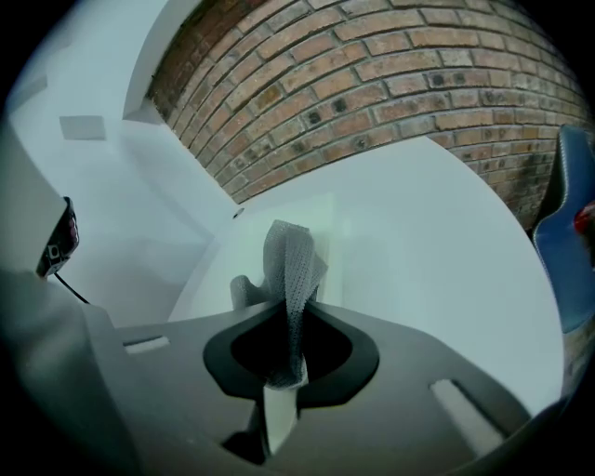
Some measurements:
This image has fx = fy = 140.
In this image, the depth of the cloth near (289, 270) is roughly 10.5cm.
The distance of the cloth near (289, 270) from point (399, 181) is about 27.1cm.
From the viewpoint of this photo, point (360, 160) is 35.0cm away.
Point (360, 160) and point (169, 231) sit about 70.8cm from each other.
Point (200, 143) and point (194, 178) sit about 15.1cm from each other.
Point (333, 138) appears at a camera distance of 36.0cm.
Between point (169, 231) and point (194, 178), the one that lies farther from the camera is point (194, 178).
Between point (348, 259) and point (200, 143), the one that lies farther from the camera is point (200, 143).
